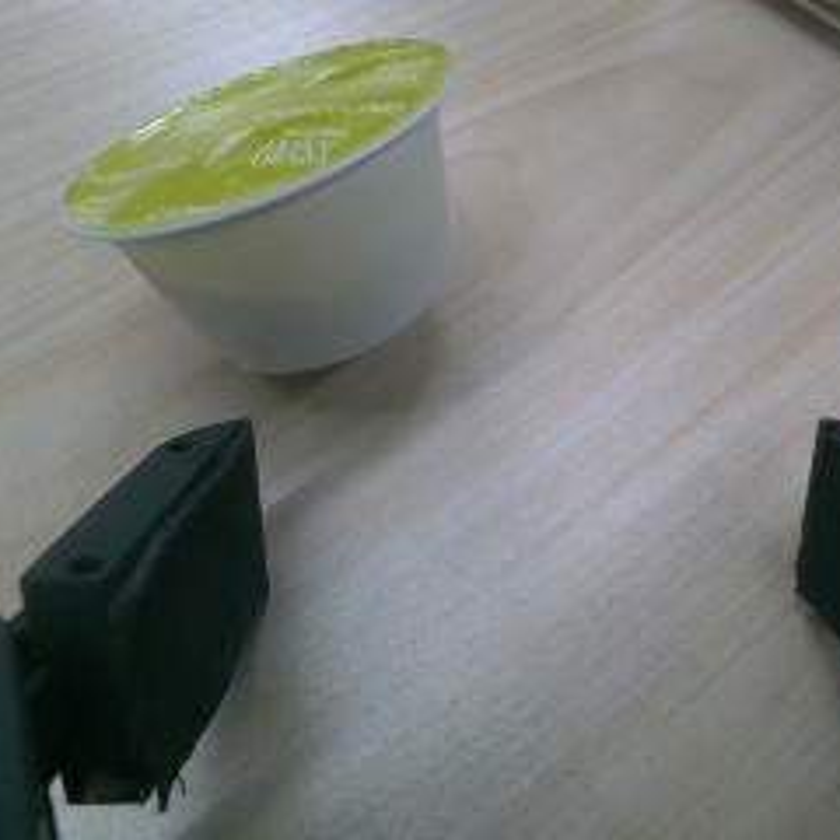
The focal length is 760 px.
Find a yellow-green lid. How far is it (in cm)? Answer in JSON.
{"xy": [292, 124], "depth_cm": 9.5}
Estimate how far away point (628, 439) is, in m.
0.118
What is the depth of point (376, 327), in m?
0.107
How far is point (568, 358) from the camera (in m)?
0.125
